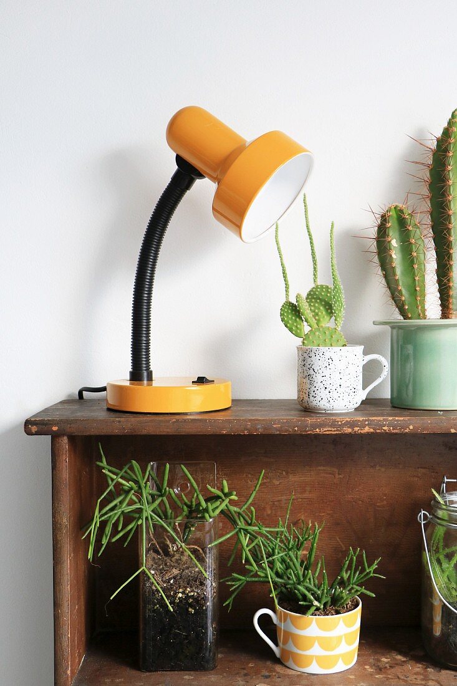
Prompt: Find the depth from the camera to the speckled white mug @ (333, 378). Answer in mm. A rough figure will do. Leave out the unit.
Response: 1132

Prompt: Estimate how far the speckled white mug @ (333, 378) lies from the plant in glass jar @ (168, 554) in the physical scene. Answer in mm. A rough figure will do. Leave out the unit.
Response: 287

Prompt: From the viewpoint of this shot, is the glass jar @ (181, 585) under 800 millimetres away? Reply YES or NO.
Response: NO

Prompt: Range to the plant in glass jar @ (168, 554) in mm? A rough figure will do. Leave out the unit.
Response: 1111

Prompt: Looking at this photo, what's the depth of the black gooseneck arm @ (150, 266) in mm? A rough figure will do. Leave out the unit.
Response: 1179

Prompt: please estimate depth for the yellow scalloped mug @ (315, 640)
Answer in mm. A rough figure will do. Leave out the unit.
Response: 1117

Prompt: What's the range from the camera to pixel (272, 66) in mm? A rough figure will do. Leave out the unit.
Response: 1264

